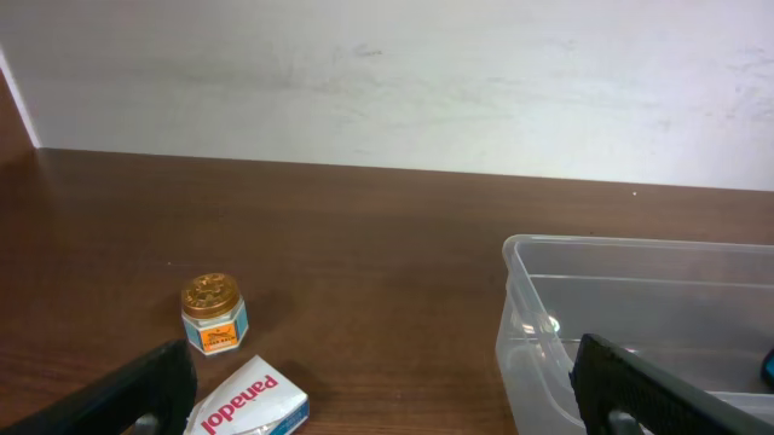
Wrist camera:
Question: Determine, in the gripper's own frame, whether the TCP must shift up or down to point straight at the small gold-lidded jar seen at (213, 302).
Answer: Down.

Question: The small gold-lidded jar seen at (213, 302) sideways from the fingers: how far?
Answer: Left by 12.1 centimeters.

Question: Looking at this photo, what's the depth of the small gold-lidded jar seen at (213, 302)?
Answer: 27.2 centimeters.

